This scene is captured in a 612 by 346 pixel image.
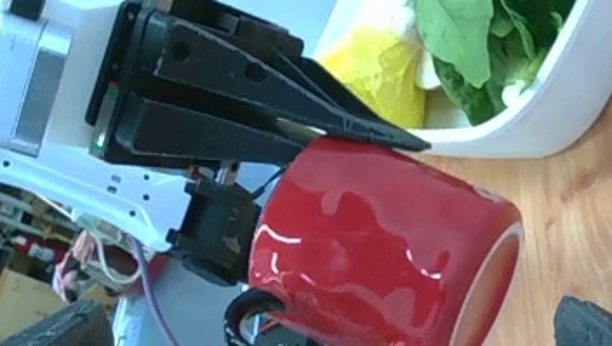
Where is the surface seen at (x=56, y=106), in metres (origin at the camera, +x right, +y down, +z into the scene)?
(-0.086, -0.022, 0.262)

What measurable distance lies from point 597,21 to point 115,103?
0.319 meters

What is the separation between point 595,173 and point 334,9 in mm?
458

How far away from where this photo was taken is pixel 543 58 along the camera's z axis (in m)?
0.488

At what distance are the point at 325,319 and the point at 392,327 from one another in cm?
2.6

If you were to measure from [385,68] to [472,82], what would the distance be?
0.464 ft

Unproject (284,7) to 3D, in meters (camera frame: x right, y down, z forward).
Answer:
(-0.024, -0.190, 0.882)

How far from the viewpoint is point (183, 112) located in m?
0.289

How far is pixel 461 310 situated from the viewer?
267mm

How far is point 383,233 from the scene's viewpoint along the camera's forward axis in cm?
27.4

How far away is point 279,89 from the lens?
29.9 centimetres

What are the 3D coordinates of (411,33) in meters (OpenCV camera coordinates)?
(0.089, -0.116, 0.635)

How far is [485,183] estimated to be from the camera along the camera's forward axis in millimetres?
581

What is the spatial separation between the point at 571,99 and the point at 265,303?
0.286 meters

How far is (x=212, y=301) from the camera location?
2.737 feet

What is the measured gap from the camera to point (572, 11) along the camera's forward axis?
0.454m

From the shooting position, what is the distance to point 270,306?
287 mm

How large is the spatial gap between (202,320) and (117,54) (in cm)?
59.6
